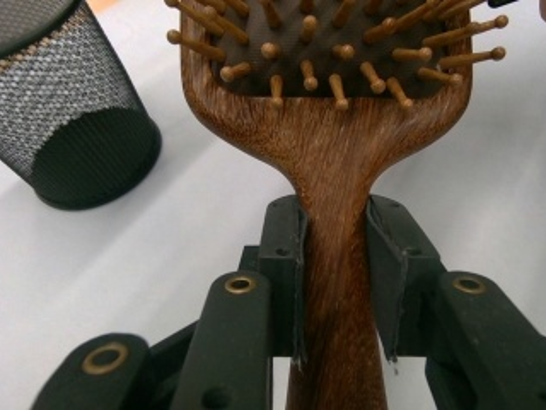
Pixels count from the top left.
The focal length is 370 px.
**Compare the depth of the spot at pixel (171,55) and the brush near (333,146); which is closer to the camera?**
the brush near (333,146)

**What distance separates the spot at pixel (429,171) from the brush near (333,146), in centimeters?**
about 13.3 cm

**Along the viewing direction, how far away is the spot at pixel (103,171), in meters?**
about 0.211 m

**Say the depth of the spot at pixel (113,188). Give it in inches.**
about 8.7 in

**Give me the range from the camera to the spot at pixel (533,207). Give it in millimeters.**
about 176 mm

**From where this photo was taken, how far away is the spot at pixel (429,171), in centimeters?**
about 19.9 cm

